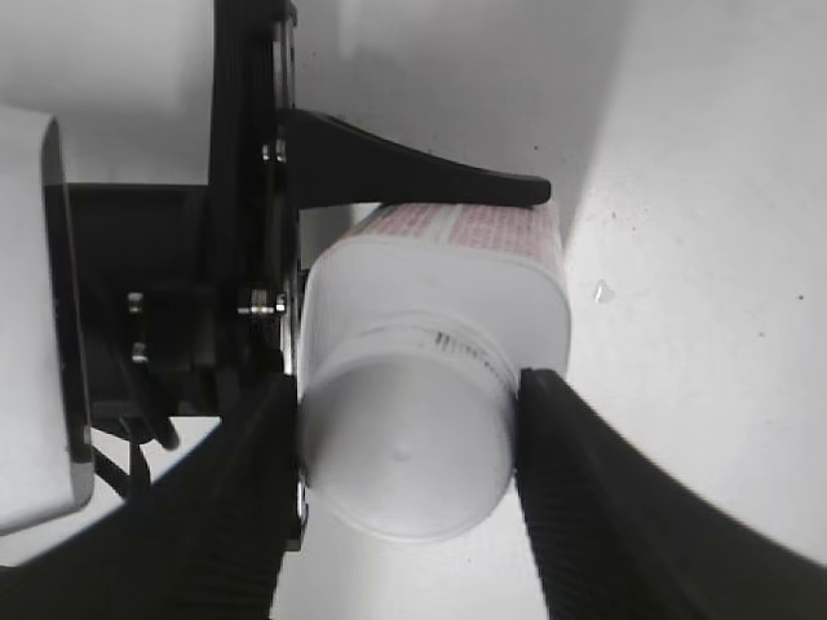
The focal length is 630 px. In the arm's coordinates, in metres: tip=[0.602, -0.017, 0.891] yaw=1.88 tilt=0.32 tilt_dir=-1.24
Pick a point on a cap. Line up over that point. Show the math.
Cap: pixel (403, 446)
Spot straight below the gripper: (410, 419)
Gap right in the image ≈ 0.004 m
Gap up in the image ≈ 0.005 m (measured in the arm's xy plane; from this camera angle, the point appears below the landing spot)
Image right, in the arm's axes = (cos(yaw), sin(yaw)) = (cos(1.88), sin(1.88)) = (-0.304, 0.953)
Image up, in the arm's axes = (-sin(yaw), cos(yaw)) = (-0.953, -0.304)
Move = gap right * image right + gap up * image up = 0.004 * (-0.304, 0.953) + 0.005 * (-0.953, -0.304) = (-0.006, 0.002) m
Target = tip + move = (0.602, -0.017) + (-0.006, 0.002) = (0.596, -0.015) m
Distance to move = sqrt((-0.006)^2 + 0.002^2) = 0.006 m
Already lined up (within 0.02 m)? 0.006 < 0.02, so yes
